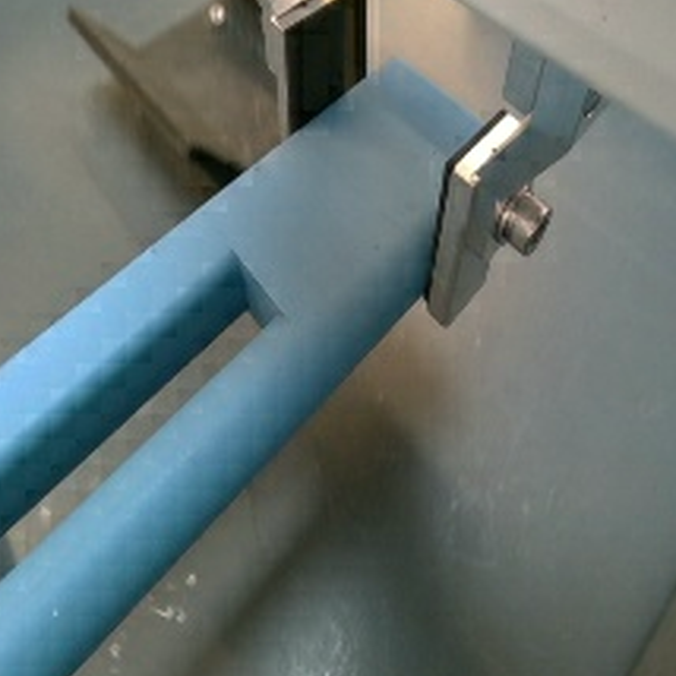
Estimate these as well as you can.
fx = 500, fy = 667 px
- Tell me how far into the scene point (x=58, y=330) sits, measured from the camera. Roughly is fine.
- 4 inches, roughly.
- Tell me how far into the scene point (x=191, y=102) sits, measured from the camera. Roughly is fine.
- 10 inches, roughly.
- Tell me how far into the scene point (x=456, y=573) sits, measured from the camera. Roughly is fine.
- 6 inches, roughly.
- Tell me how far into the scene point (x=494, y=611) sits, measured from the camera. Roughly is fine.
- 6 inches, roughly.
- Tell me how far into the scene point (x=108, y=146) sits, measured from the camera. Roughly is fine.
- 10 inches, roughly.
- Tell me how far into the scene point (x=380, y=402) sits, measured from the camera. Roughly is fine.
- 7 inches, roughly.
